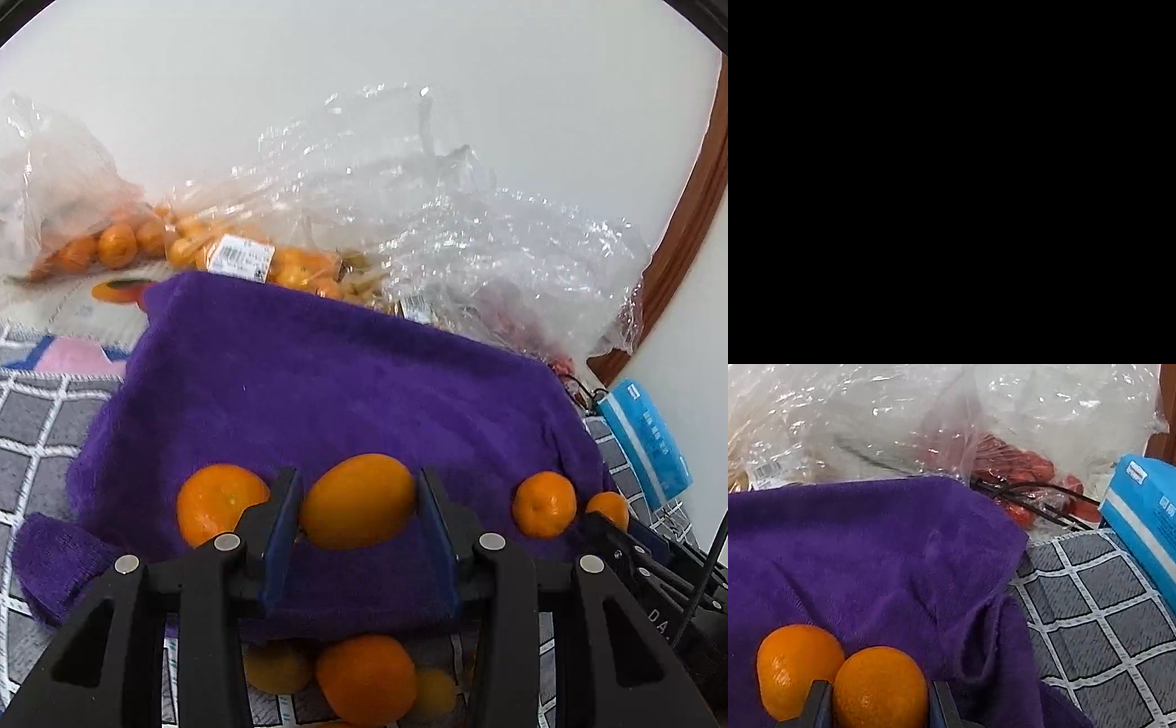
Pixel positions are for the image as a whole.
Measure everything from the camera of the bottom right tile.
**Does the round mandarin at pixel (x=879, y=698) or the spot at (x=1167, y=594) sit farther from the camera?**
the spot at (x=1167, y=594)

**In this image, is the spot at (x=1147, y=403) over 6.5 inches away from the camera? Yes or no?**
yes

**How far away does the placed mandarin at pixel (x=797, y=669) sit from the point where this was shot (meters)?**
0.122 meters

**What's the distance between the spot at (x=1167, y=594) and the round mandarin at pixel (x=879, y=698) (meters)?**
0.200 meters

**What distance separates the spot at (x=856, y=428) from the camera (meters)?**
0.254 meters

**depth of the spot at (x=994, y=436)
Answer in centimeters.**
34.0 centimeters

